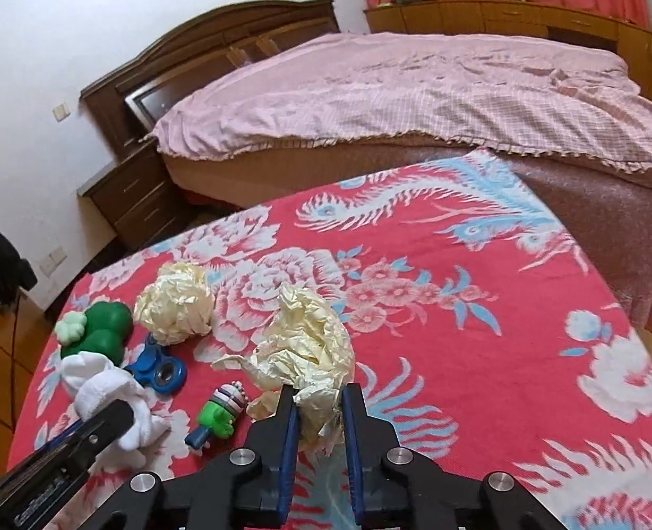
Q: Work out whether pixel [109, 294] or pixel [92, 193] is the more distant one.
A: That would be pixel [92, 193].
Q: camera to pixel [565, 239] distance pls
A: Approximately 19.3 cm.
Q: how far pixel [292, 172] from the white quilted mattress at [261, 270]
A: No white quilted mattress in view, so I can't say.
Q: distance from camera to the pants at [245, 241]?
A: I don't see the pants anywhere in the frame.
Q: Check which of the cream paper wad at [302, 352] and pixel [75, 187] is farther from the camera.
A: Pixel [75, 187] is deeper.
